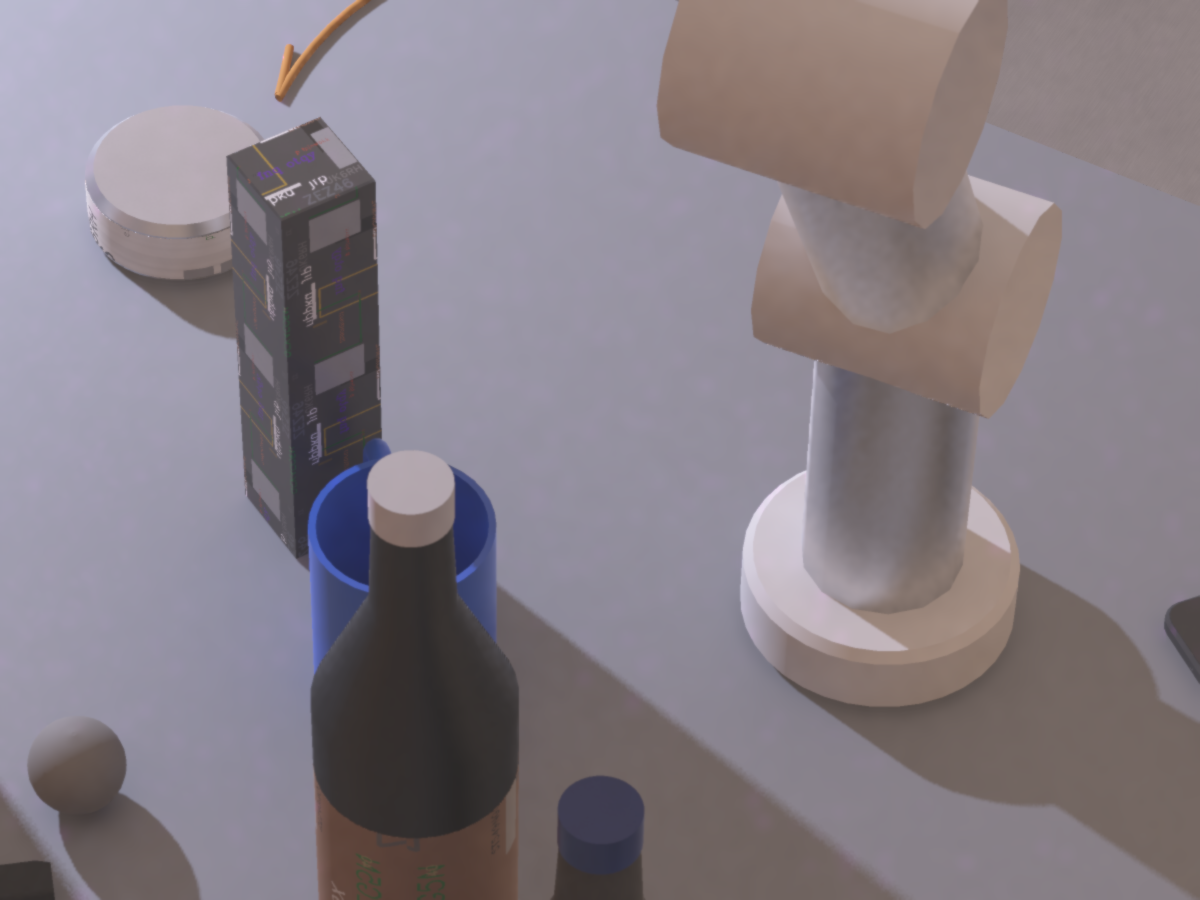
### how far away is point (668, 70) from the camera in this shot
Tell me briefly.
The depth is 1.63 m.

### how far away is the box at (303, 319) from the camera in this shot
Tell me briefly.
The depth is 1.92 m.

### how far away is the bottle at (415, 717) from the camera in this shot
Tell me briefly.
The depth is 1.69 m.

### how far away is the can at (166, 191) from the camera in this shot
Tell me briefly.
The depth is 2.12 m.

